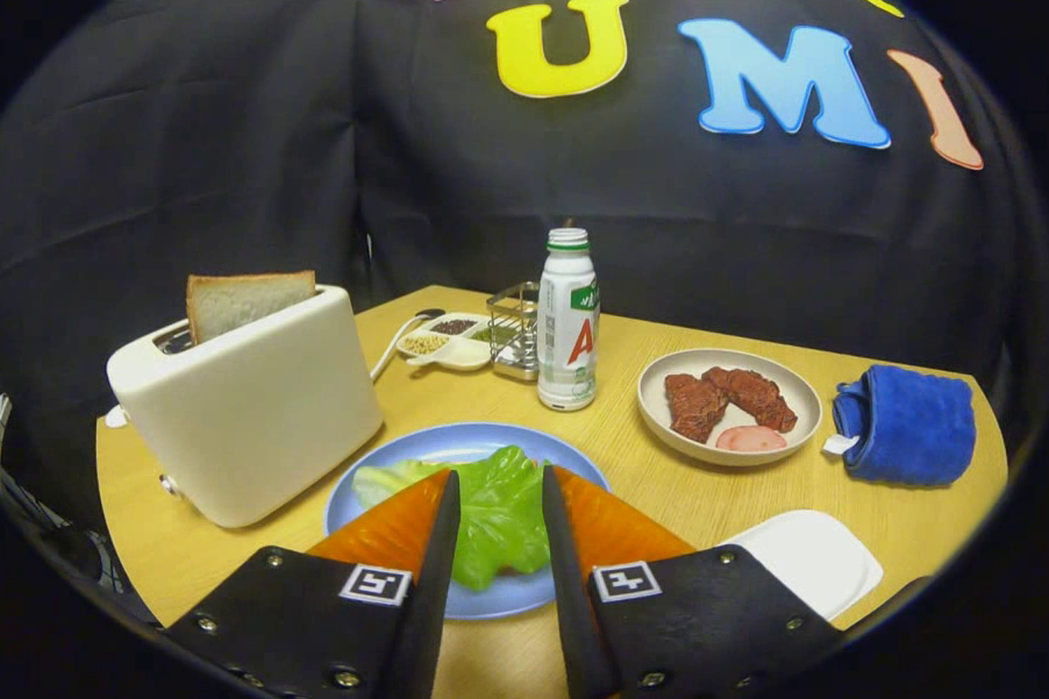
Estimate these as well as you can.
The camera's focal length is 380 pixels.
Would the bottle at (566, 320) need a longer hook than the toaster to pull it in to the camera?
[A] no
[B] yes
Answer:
B
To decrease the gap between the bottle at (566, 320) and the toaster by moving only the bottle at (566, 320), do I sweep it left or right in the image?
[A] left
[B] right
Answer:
A
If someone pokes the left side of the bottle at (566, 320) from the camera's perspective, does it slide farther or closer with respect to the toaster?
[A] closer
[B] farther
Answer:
B
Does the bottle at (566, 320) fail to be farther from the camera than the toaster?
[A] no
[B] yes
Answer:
A
